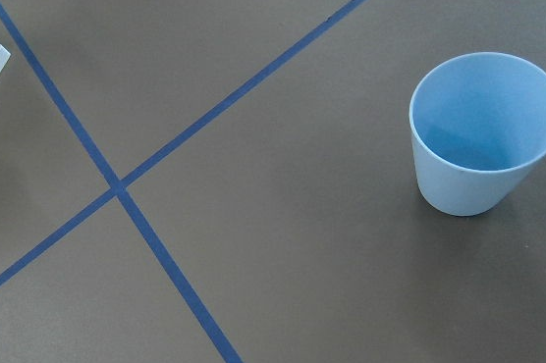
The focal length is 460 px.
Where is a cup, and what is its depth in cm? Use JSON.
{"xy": [487, 111], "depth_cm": 28.6}
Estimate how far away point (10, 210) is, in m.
0.41
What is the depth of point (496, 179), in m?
0.24
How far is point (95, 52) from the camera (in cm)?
46.1
